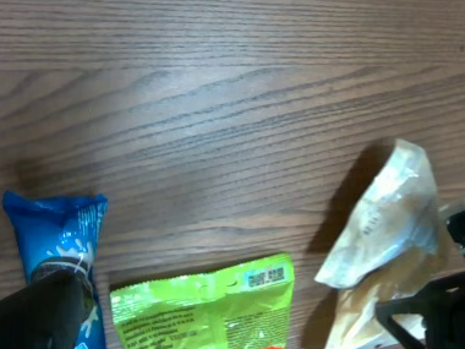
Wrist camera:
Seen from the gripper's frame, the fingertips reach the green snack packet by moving 3in to the left, 7in down and 6in forward.
